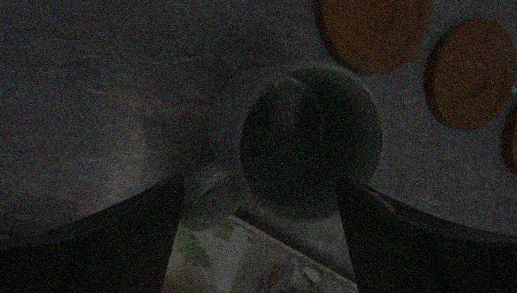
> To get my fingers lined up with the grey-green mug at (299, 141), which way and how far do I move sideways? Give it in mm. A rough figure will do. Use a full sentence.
The lateral offset of the grey-green mug at (299, 141) from the gripper fingertips is 33 mm right.
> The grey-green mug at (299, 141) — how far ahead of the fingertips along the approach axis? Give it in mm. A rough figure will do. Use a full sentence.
Counting only the direction the gripper points, the grey-green mug at (299, 141) is ahead of the jaw tips by 65 mm.
